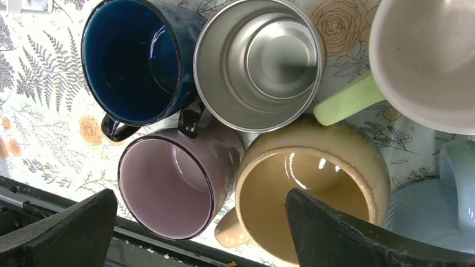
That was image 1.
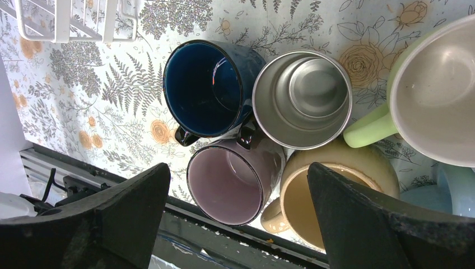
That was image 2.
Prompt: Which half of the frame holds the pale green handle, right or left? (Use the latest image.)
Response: right

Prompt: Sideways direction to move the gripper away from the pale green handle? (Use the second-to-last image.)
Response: left

